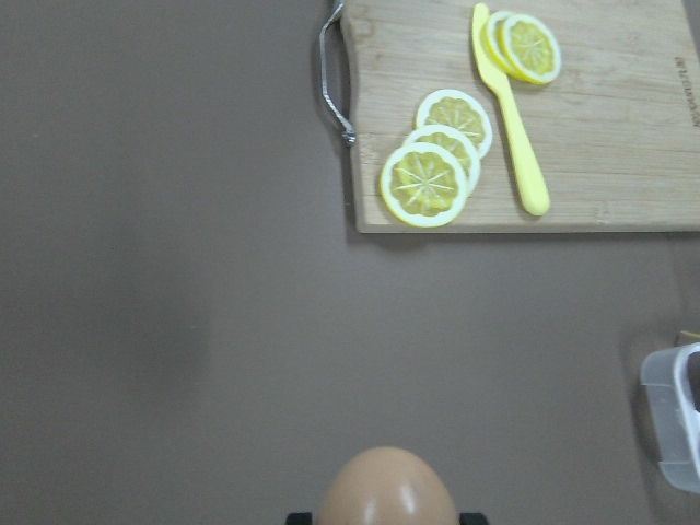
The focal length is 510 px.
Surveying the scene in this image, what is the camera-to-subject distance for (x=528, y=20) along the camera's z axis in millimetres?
394

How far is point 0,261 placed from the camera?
0.272 metres

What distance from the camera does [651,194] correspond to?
0.396 m

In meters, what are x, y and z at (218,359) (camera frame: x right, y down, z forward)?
(-0.075, 0.054, 0.290)

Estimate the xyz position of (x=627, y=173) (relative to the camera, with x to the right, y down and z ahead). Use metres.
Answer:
(0.214, -0.072, 0.394)

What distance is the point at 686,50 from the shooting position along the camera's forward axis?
453mm

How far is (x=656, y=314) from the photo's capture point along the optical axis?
0.387 metres

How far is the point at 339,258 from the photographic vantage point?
0.327 meters

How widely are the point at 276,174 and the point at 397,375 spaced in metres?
0.150

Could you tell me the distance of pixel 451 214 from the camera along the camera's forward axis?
330 millimetres

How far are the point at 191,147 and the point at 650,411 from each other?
0.363m

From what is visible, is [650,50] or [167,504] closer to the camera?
[167,504]

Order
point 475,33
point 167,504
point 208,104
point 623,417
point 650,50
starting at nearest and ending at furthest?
point 167,504 < point 208,104 < point 623,417 < point 475,33 < point 650,50

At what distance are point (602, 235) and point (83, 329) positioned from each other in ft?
1.189

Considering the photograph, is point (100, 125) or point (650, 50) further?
point (650, 50)

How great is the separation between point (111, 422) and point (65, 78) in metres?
0.206

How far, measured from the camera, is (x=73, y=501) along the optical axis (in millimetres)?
253

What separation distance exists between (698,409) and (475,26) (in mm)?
313

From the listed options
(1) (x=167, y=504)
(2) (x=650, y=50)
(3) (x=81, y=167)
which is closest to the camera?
(1) (x=167, y=504)

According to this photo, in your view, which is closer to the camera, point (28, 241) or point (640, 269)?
point (28, 241)

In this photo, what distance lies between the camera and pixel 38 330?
26.9 centimetres

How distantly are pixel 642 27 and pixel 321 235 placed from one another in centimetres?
35.4

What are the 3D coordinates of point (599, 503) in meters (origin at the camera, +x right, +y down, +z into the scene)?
(0.164, 0.157, 0.334)
